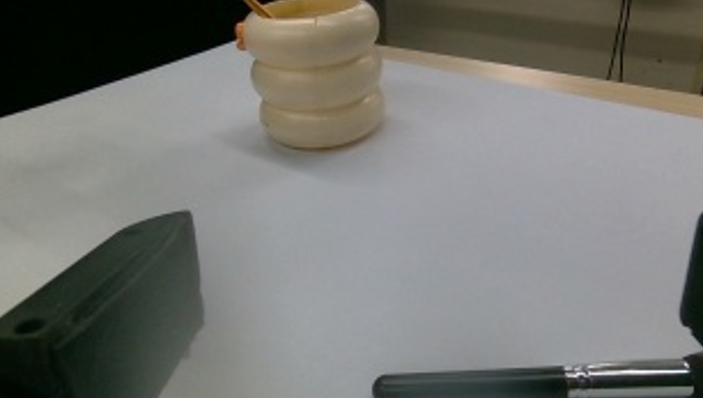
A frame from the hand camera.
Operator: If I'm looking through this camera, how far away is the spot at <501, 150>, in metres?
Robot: approx. 0.359 m
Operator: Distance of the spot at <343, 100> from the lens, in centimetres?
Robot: approx. 37.0 cm
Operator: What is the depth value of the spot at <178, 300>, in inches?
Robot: approx. 3.3 in
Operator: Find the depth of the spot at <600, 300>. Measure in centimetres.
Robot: approx. 22.6 cm
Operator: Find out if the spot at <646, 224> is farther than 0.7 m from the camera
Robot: no
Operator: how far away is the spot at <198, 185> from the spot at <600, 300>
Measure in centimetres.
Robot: approx. 27.2 cm
